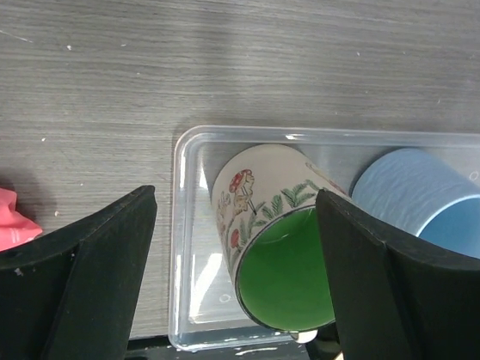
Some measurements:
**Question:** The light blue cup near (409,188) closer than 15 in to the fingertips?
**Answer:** Yes

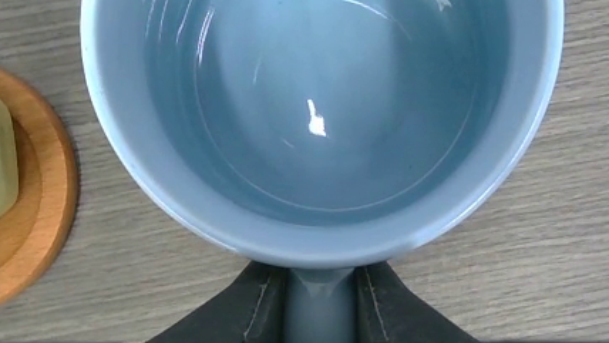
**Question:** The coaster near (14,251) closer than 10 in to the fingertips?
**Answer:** Yes

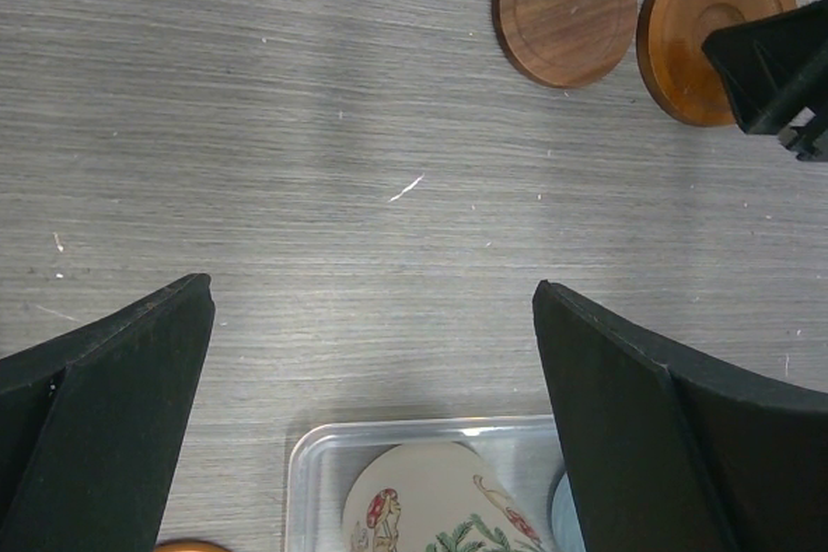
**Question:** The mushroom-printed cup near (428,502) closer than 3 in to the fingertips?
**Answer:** No

